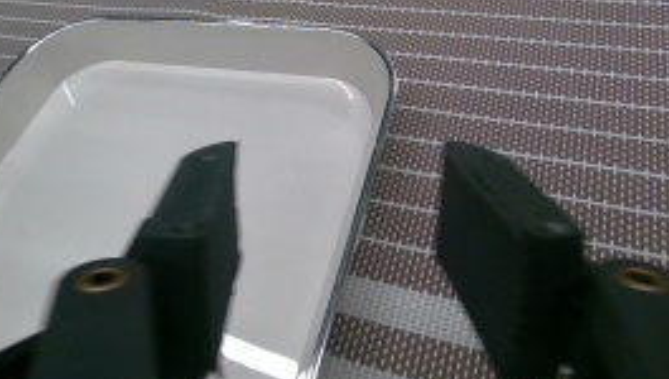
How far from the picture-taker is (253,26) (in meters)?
0.200

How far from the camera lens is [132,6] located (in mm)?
248

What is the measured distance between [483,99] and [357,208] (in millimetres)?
61

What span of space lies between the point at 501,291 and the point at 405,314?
6.8cm

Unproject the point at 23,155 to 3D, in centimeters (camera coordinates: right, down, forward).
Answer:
(-12.0, -1.3, 20.3)

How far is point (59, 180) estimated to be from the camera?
192 mm

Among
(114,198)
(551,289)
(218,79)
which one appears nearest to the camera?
(551,289)

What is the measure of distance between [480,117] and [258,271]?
0.086 m

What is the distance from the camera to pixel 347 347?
0.145 m

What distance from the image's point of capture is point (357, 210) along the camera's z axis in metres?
0.158

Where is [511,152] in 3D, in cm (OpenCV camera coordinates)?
(5.3, -1.1, 17.1)

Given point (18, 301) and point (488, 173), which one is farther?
point (18, 301)

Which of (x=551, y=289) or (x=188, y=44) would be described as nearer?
(x=551, y=289)

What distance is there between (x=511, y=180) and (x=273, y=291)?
8.7cm

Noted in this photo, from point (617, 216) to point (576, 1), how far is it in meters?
0.092

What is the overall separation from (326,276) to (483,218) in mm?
77

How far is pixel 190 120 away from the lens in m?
0.199

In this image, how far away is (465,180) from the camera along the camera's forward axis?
0.089 meters

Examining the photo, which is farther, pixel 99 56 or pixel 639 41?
pixel 99 56

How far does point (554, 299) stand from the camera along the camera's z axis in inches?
3.03

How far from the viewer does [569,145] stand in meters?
0.169

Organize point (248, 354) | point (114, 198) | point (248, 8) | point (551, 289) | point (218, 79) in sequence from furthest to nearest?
point (248, 8)
point (218, 79)
point (114, 198)
point (248, 354)
point (551, 289)

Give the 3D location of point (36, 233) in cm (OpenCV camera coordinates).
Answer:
(-10.1, 1.5, 18.0)
